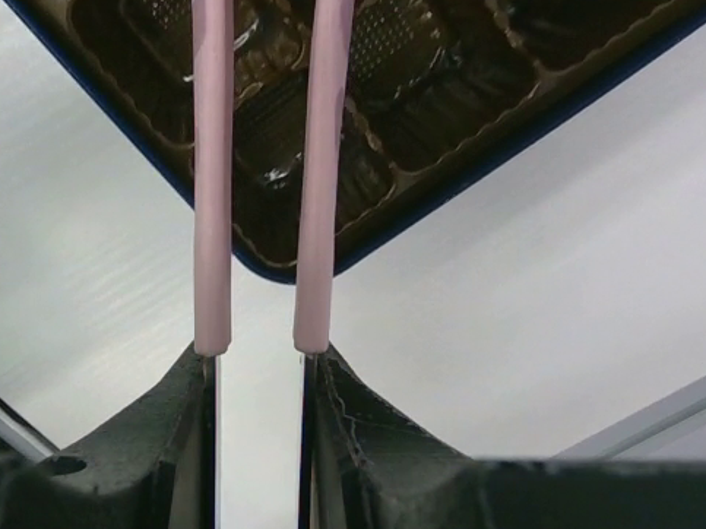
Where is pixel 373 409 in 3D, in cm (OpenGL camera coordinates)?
(0.3, -2.2, -9.7)

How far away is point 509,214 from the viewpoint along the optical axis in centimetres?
24.2

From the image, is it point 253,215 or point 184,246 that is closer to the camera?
point 253,215

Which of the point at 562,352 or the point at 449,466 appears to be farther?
the point at 562,352

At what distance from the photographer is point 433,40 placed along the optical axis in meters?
0.202

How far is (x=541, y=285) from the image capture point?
260mm

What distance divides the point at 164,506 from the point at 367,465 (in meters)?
0.024

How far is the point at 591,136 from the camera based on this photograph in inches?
9.25

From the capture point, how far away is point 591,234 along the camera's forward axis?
254mm

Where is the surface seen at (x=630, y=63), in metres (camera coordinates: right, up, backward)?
(0.067, 0.049, -0.165)

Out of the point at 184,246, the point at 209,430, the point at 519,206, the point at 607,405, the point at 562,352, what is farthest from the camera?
the point at 607,405

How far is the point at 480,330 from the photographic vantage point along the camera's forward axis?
0.868 ft

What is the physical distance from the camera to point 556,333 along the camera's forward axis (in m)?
0.273

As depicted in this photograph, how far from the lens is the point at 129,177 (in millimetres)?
204

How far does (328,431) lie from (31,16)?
0.108 meters

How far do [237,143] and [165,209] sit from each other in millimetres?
35

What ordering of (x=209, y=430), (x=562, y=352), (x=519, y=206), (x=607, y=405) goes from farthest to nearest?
(x=607, y=405), (x=562, y=352), (x=519, y=206), (x=209, y=430)

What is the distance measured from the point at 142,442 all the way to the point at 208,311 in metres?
0.045

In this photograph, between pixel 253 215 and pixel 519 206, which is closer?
pixel 253 215

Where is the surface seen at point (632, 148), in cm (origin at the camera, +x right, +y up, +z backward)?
(9.8, 4.1, -24.1)

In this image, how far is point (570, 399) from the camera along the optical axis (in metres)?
0.292

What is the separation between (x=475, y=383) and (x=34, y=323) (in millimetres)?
180
